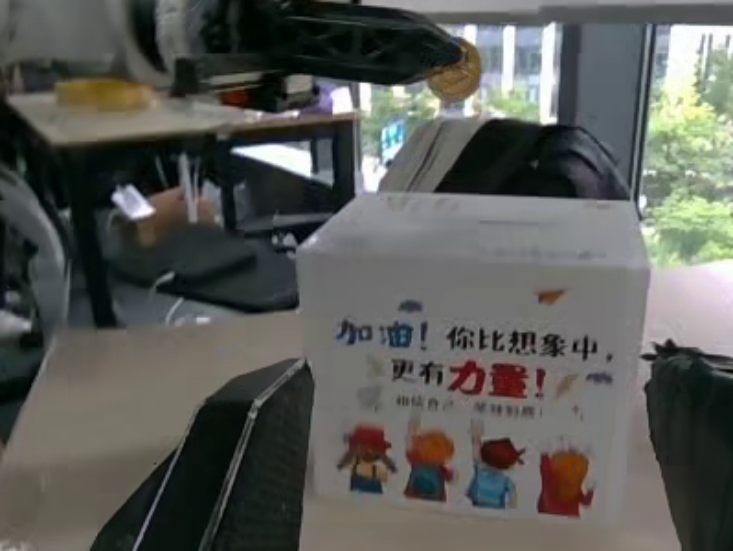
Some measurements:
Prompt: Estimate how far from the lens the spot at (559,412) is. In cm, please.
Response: 36.2 cm

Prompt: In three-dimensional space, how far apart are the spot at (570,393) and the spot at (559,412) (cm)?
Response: 1.2 cm

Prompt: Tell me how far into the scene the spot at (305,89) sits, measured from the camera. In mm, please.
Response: 330 mm

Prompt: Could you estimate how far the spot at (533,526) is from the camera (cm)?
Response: 38.3 cm

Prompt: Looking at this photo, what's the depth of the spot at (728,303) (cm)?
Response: 63.0 cm

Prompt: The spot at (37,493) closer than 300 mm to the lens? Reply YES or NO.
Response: NO

